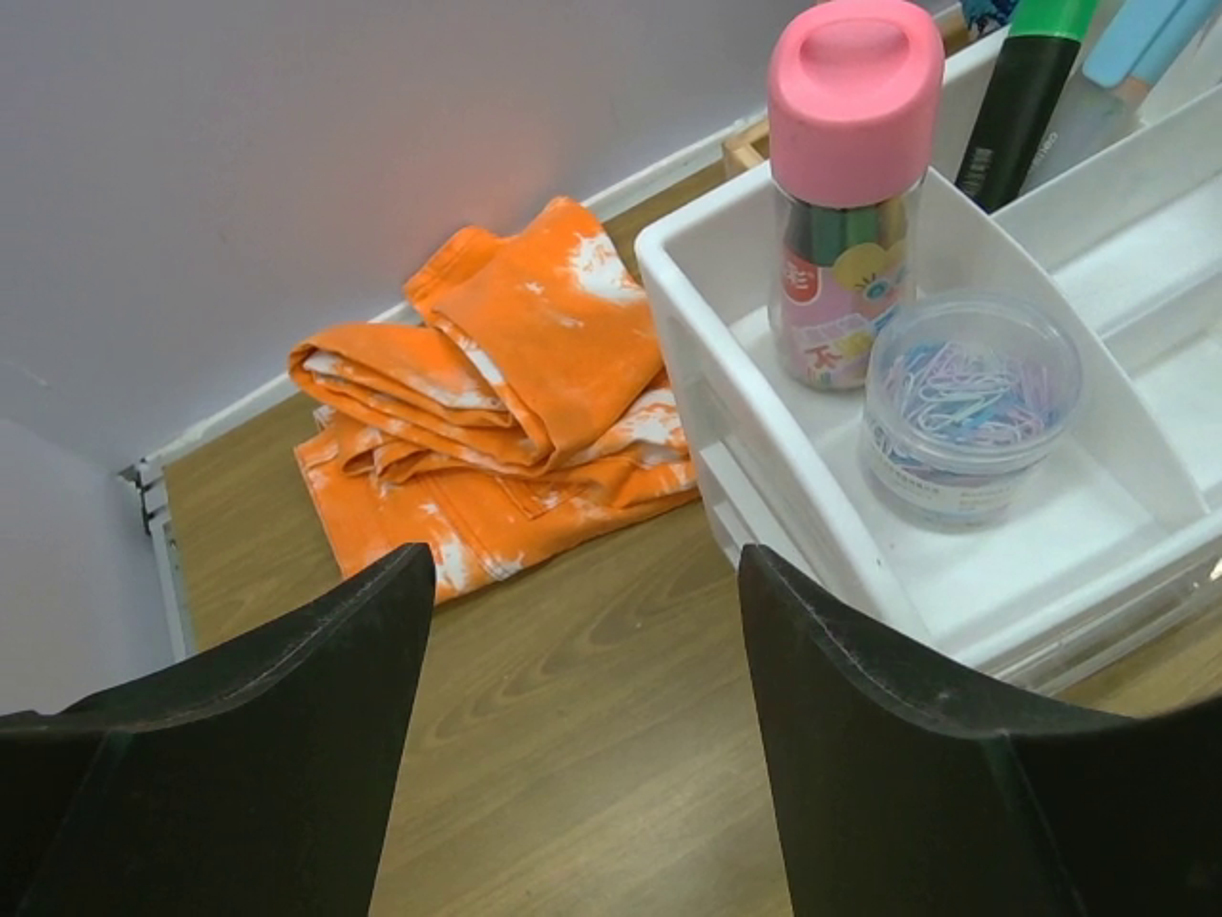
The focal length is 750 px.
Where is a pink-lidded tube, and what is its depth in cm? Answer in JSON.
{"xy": [854, 77], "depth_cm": 17.7}
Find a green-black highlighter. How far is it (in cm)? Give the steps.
Pixel: (1037, 56)
Edges: (990, 85), (1052, 110)
Apparent size = √((1052 − 990)² + (110 − 85)²) = 67 px
Real size ≈ 2.2 cm
Depth = focal length × real size / apparent size = 750 × 2.2 / 67 = 24.6 cm
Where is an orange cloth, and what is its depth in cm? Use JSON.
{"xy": [506, 430], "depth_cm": 49.1}
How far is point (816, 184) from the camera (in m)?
0.19
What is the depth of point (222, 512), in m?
0.58
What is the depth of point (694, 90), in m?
0.62
